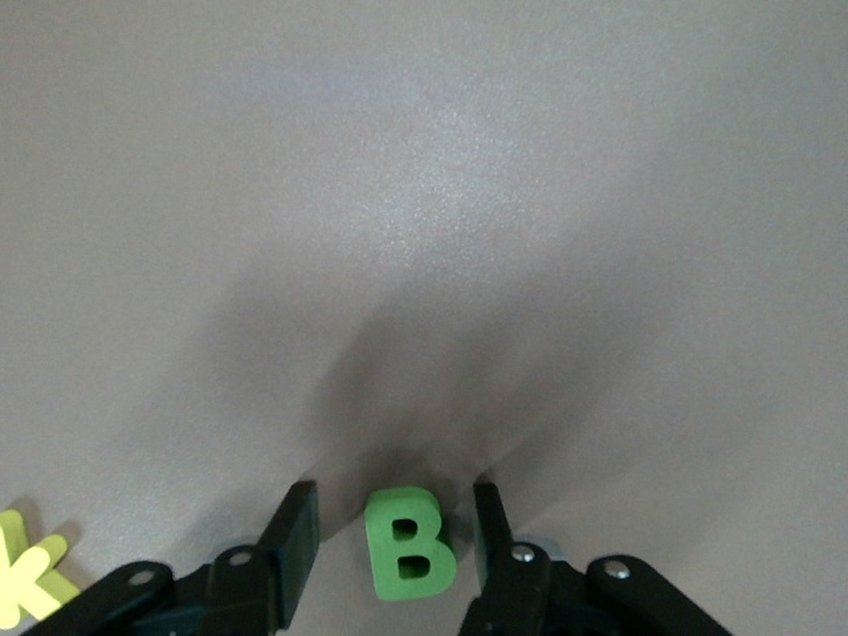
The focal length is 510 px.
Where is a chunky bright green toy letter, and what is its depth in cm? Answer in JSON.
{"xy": [414, 566], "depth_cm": 15.2}
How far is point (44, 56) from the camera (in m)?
0.144
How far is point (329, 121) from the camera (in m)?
0.145
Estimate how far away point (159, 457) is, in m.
0.154
